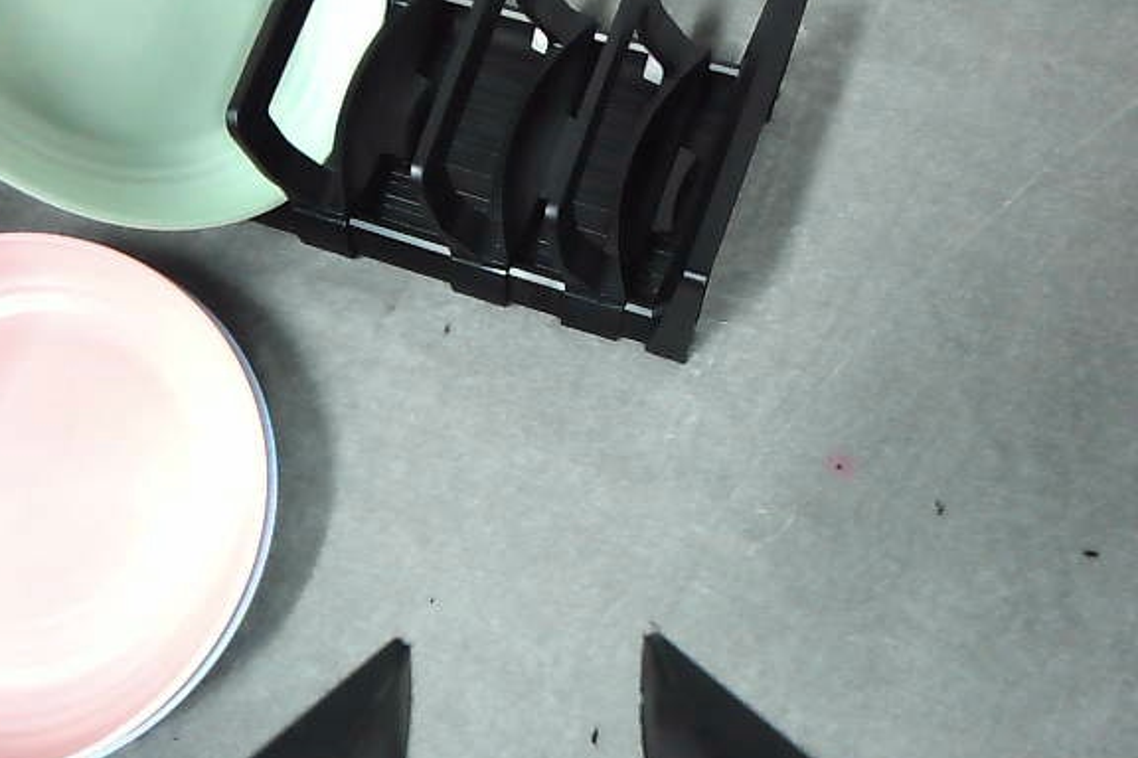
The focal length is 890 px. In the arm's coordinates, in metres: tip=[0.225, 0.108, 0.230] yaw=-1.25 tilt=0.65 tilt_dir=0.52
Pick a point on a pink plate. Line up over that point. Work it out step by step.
Pink plate: pixel (52, 516)
Spot straight below the gripper: (606, 687)
Gap right in the picture ≈ -0.213 m
Gap up in the picture ≈ 0.062 m
Picture right, in the arm's axes = (cos(yaw), sin(yaw)) = (cos(-1.25), sin(-1.25)) = (0.315, -0.949)
Picture up, in the arm's axes = (-sin(yaw), cos(yaw)) = (0.949, 0.315)
Move = gap right * picture right + gap up * picture up = -0.213 * (0.315, -0.949) + 0.062 * (0.949, 0.315) = (-0.008, 0.222) m
Target = tip + move = (0.225, 0.108) + (-0.008, 0.222) = (0.217, 0.330) m
Length of the move = sqrt((-0.008)^2 + 0.222^2) = 0.222 m
Lined up to begin with (within 0.02 m)? 0.222 >= 0.02, so no
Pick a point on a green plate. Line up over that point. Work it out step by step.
Green plate: pixel (93, 101)
Spot straight below the gripper: (606, 687)
Gap right in the picture ≈ -0.175 m
Gap up in the picture ≈ 0.199 m
Picture right, in the arm's axes = (cos(yaw), sin(yaw)) = (cos(-1.25), sin(-1.25)) = (0.315, -0.949)
Picture up, in the arm's axes = (-sin(yaw), cos(yaw)) = (0.949, 0.315)
Move = gap right * picture right + gap up * picture up = -0.175 * (0.315, -0.949) + 0.199 * (0.949, 0.315) = (0.134, 0.229) m
Target = tip + move = (0.225, 0.108) + (0.134, 0.229) = (0.359, 0.337) m
Length of the move = sqrt(0.134^2 + 0.229^2) = 0.265 m
Lined up to begin with (within 0.02 m)? 0.265 >= 0.02, so no
